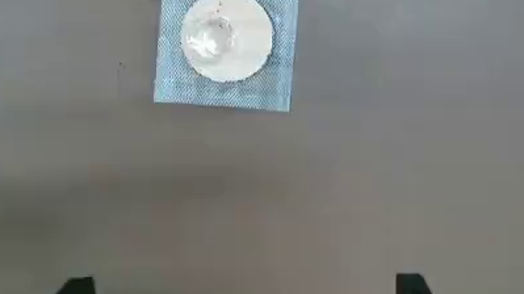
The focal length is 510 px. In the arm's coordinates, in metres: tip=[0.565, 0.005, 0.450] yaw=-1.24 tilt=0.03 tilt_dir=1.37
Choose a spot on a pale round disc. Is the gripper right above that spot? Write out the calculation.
Pale round disc: at (226, 32)
Spot straight below the gripper: (283, 109)
Error right in the picture ≈ -0.048 m
Error up in the picture ≈ 0.086 m
Picture right, in the arm's axes = (cos(yaw), sin(yaw)) = (cos(-1.24), sin(-1.24)) = (0.325, -0.946)
Picture up, in the arm's axes = (-sin(yaw), cos(yaw)) = (0.946, 0.325)
Move = error right × picture right + error up × picture up = -0.048 × (0.325, -0.946) + 0.086 × (0.946, 0.325) = (0.066, 0.073) m
New position = tip + move = (0.565, 0.005) + (0.066, 0.073) = (0.631, 0.078) m
Distance to move = √(0.066² + 0.073²) = 0.098 m
Lined up (within 0.02 m)? 0.098 ≥ 0.02, so no
